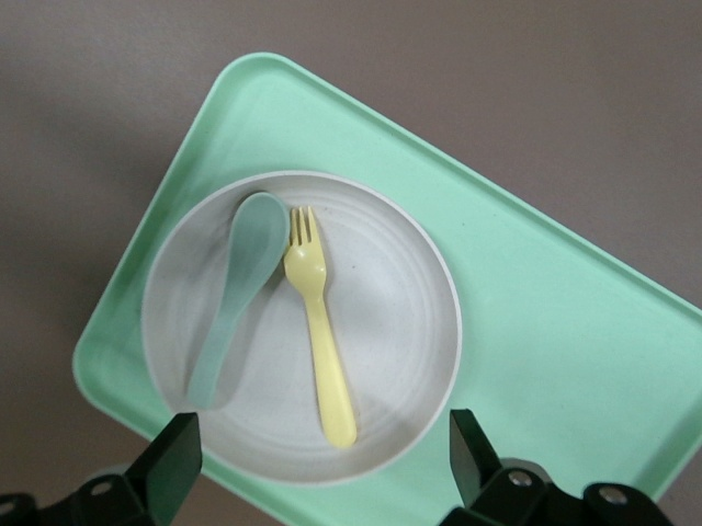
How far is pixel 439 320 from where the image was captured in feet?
0.895

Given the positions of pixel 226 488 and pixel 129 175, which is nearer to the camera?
pixel 129 175

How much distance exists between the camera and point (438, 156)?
0.851 feet

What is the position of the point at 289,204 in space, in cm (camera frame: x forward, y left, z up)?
(26.2, 4.0, 3.7)

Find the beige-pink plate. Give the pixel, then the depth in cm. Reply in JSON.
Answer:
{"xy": [394, 329], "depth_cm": 27.7}

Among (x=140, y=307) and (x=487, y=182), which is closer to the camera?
(x=487, y=182)

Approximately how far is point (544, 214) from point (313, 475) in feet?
0.728

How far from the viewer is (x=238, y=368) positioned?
0.939 ft

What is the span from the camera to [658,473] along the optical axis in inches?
10.74

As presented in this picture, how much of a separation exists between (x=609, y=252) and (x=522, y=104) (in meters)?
0.108

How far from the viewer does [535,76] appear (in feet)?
0.849

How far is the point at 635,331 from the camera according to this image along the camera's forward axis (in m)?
0.268

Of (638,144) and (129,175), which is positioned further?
(129,175)

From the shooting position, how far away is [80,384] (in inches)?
11.43

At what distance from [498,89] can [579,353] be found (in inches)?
6.91

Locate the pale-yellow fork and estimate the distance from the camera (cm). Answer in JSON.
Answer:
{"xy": [317, 329], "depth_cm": 26.9}

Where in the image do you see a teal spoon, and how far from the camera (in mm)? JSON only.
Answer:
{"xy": [236, 285], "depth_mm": 260}

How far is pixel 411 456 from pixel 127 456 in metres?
0.202

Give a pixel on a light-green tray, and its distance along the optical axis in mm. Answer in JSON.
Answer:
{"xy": [548, 329], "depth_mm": 272}

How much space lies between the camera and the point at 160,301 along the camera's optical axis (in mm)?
262

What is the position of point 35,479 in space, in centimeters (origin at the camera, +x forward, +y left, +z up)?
(30.8, 23.3, -15.7)
